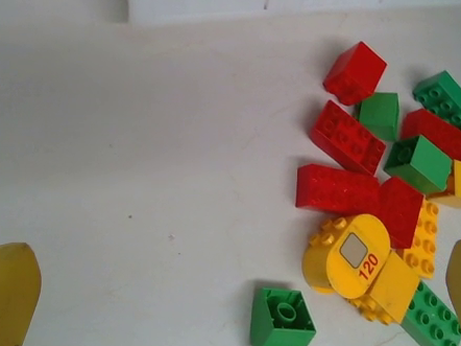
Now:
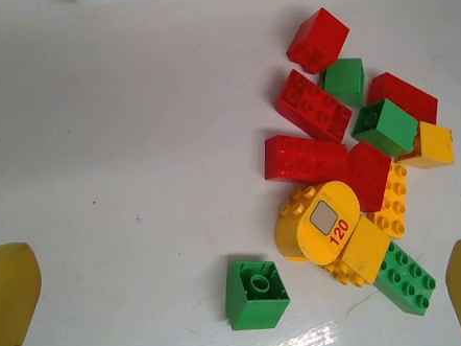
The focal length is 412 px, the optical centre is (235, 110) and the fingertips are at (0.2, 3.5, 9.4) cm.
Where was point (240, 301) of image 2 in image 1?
[267, 328]
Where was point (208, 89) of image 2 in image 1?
[245, 114]
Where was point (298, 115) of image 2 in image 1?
[332, 145]
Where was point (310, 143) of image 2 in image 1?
[342, 174]
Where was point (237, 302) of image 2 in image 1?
[263, 329]
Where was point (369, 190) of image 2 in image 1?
[400, 226]
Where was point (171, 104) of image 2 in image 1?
[209, 125]
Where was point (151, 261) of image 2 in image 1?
[180, 280]
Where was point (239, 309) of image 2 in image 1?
[264, 337]
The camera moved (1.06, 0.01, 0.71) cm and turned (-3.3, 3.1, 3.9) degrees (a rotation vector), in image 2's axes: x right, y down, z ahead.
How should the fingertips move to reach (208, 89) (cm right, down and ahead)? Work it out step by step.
In image 1: (245, 114)
Lens distortion: small
Without the rotation = (245, 114) rotated by (3.3, -3.1, -3.9) degrees = (222, 90)
Disparity in x = 222 - 208 = 14 px
Pixels from centre = 222 - 235 = -13 px
Depth = (focal length * move right - pixels from centre * move ahead) / disparity = (412 * 1.06 - (-13) * 0.71) / 14 = (436.72 - (-9.23)) / 14 = 445.95 / 14 = 31.9 cm
Right of the camera = (x - centre x) * depth / focal length = (208 - 235) * 31.9 / 412 = -2.1 cm
Down from the camera = (y - centre y) * depth / focal length = (89 - 110) * 31.9 / 412 = -1.6 cm
From the fingertips = (right, down, depth) - fingertips = (-2.1, -1.6, 31.9) - (0.2, 3.5, 9.4) = (-2.3, -5.1, 22.5) cm
Between the fingers? no
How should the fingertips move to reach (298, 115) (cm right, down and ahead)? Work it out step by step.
In image 1: (332, 145)
Lens distortion: small
Without the rotation = (332, 145) rotated by (3.3, -3.1, -3.9) degrees = (310, 115)
Disparity in x = 310 - 298 = 12 px
Pixels from centre = 310 - 235 = 75 px
Depth = (focal length * move right - pixels from centre * move ahead) / disparity = (412 * 1.06 - 75 * 0.71) / 12 = (436.72 - 53.25) / 12 = 383.47 / 12 = 32.0 cm
Right of the camera = (x - centre x) * depth / focal length = (298 - 235) * 32.0 / 412 = 4.9 cm
Down from the camera = (y - centre y) * depth / focal length = (115 - 110) * 32.0 / 412 = 0.4 cm
From the fingertips = (right, down, depth) - fingertips = (4.9, 0.4, 32.0) - (0.2, 3.5, 9.4) = (4.7, -3.1, 22.6) cm
Between the fingers? no
